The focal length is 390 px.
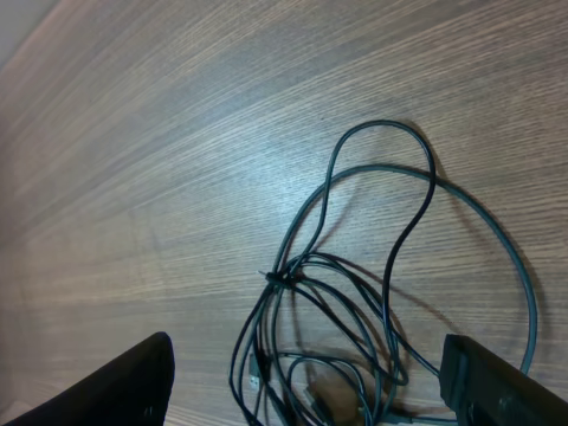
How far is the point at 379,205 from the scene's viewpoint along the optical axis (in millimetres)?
257

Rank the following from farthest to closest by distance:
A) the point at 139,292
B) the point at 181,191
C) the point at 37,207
1. the point at 37,207
2. the point at 139,292
3. the point at 181,191

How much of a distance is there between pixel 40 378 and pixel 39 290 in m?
0.157

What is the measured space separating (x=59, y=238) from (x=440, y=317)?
20.80 inches

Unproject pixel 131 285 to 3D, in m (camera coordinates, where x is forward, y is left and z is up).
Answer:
(0.458, 0.175, -0.084)

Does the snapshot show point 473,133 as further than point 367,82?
No

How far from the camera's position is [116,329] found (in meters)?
0.491

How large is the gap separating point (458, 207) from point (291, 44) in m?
0.171

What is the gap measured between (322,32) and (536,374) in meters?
0.258

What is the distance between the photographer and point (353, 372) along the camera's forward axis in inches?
11.08

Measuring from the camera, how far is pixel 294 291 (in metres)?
0.308

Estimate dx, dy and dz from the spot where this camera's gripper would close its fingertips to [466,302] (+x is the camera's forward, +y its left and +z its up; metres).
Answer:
(0.132, -0.105, -0.020)

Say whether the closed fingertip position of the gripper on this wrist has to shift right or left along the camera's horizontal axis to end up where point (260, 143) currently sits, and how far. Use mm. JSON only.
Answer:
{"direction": "left", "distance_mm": 25}

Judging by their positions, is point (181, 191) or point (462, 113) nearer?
point (462, 113)

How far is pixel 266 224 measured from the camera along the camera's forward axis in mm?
321

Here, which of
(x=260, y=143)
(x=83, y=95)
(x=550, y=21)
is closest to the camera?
(x=550, y=21)

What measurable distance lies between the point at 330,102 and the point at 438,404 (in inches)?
8.59

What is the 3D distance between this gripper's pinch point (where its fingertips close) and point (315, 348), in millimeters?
221

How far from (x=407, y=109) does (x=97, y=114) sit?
0.379 metres

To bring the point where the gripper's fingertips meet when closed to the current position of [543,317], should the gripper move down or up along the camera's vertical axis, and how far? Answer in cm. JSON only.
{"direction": "down", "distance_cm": 2.4}

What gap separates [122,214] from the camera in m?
0.455

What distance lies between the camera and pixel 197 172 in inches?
14.47

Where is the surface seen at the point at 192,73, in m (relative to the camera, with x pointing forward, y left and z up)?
(0.358, 0.083, 0.128)

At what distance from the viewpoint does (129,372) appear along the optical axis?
0.075 m

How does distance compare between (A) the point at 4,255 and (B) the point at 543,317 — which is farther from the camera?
(A) the point at 4,255

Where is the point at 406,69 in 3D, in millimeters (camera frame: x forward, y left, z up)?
(236, -77, 91)

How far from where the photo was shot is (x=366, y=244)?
266mm
